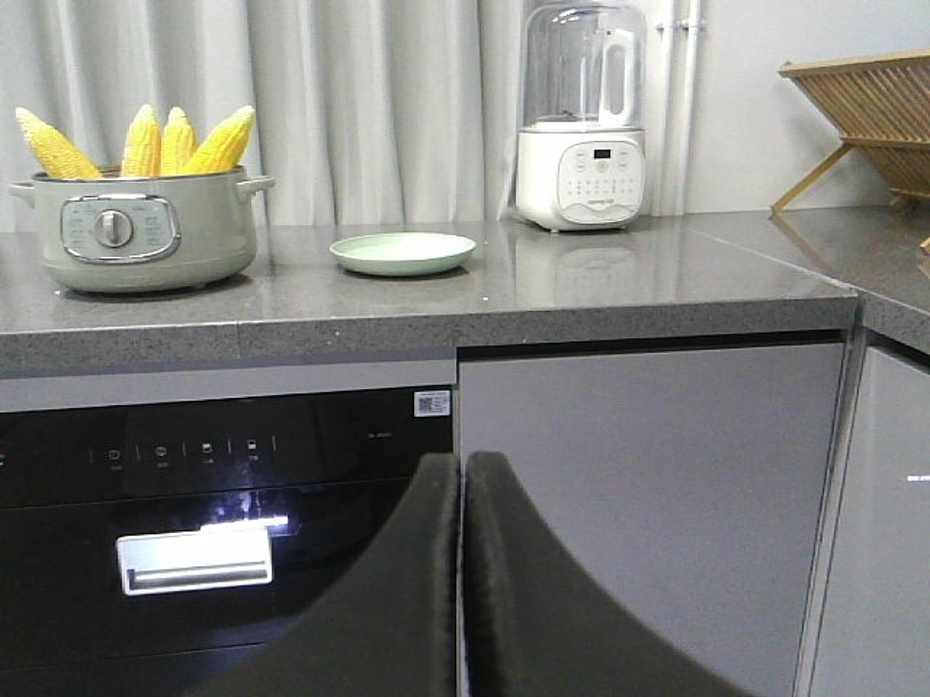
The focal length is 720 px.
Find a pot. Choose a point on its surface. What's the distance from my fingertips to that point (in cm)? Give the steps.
Where the fingertips would meet: pixel (464, 507), depth: about 12.0 cm
Pot: pixel (114, 233), depth: about 76.1 cm
Forward = object depth - fingertip depth = 76.1 - 12.0 = 64.1 cm
Right of the fingertips: about -36.7 cm
Down from the fingertips: about -12.9 cm
Straight-line distance = sqrt(forward^2 + right^2 + down^2) = sqrt(64.1^2 + (-36.7)^2 + (-12.9)^2) = 75.0 cm
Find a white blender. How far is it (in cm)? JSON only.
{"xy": [583, 138], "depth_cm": 113.4}
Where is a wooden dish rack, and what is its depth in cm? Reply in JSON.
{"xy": [874, 98], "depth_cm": 113.3}
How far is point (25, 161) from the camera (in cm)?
123.4
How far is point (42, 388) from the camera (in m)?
0.730
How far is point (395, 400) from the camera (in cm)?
78.4
